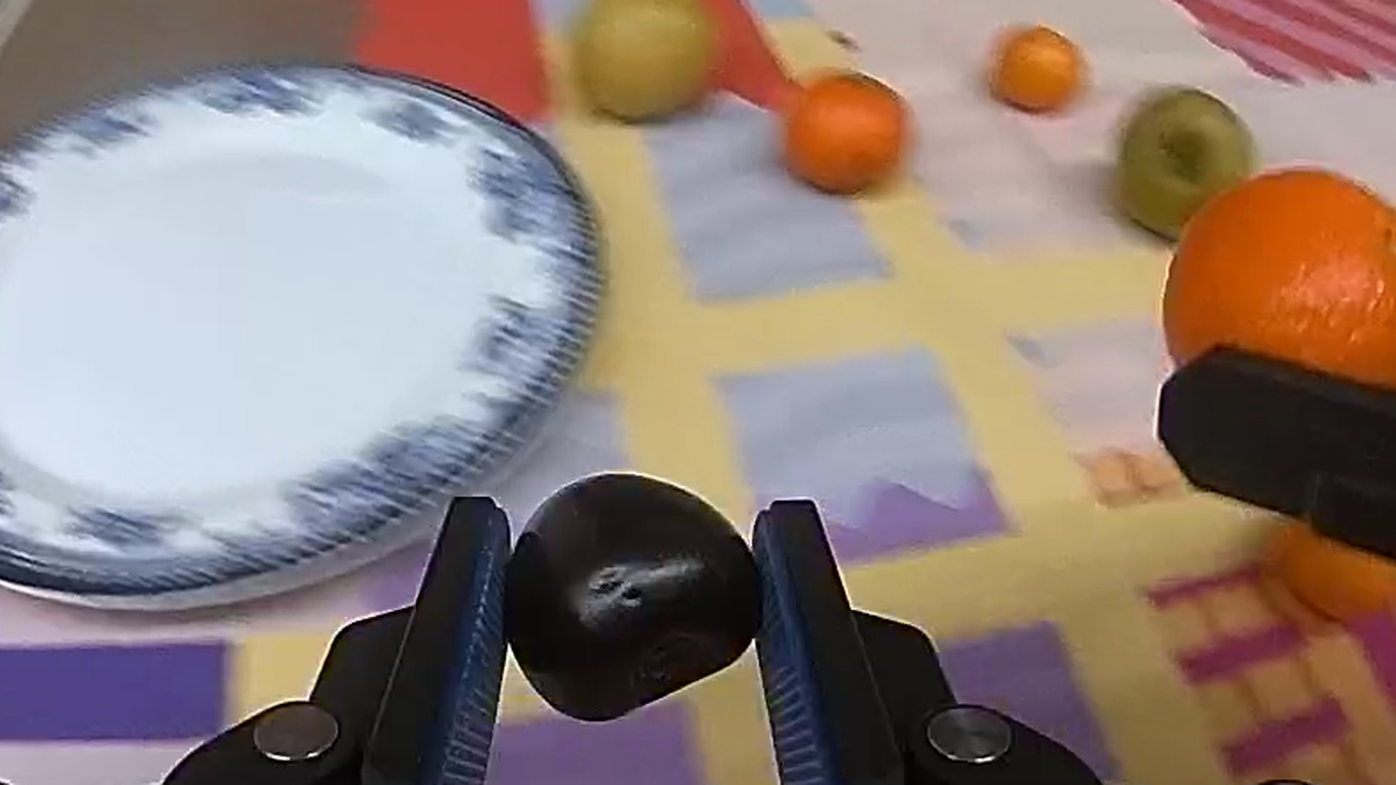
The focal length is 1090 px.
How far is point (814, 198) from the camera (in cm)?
33.7
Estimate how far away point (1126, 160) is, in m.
0.32
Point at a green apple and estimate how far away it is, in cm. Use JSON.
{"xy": [1184, 156], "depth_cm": 30.6}
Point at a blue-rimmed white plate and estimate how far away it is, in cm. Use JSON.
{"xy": [220, 320], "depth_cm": 28.2}
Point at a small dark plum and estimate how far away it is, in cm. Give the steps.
Location: (636, 598)
Edges: (574, 483), (675, 693)
Span in the image = √((675 − 574)² + (693 − 483)²) = 233 px
Real span ≈ 2.7 cm
Distance from the camera = focal length × real span / span in the image = 1090 × 2.7 / 233 = 12.6 cm
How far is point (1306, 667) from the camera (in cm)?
20.9
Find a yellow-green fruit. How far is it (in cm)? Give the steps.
Location: (644, 46)
Edges: (567, 46), (721, 46)
Span in the image = 721 − 567 = 154 px
Real span ≈ 5.0 cm
Distance from the camera = focal length × real span / span in the image = 1090 × 5.0 / 154 = 35.4 cm
